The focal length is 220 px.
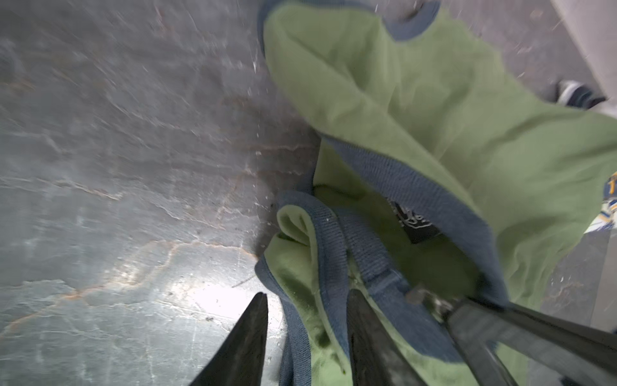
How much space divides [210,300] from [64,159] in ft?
0.449

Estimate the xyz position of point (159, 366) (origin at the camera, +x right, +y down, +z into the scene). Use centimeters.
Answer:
(-11.4, 12.9, 16.6)

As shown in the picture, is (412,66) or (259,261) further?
(412,66)

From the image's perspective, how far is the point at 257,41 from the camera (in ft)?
0.608

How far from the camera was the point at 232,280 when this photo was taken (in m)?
0.183

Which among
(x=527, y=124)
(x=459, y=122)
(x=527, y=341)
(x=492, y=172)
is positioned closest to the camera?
(x=527, y=341)

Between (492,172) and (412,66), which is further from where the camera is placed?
(492,172)

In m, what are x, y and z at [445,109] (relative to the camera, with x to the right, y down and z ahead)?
(0.172, -0.090, 0.268)

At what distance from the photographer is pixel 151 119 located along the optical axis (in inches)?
6.26

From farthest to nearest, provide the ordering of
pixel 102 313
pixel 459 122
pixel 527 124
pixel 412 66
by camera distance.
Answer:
pixel 527 124
pixel 459 122
pixel 412 66
pixel 102 313

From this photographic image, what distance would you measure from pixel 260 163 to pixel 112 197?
0.351 feet

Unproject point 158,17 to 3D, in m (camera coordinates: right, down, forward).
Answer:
(-0.110, -0.117, 0.159)

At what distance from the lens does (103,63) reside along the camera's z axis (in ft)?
0.485

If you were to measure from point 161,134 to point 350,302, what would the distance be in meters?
0.168

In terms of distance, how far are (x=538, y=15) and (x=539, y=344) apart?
20.06 inches

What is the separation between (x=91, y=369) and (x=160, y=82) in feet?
0.646

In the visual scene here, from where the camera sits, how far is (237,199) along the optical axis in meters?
0.183

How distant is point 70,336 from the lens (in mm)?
146

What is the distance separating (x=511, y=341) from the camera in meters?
0.080

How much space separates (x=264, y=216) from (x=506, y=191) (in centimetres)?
36.9

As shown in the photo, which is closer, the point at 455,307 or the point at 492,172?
the point at 455,307

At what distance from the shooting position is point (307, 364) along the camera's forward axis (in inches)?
7.74

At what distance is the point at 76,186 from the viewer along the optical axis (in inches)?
5.69
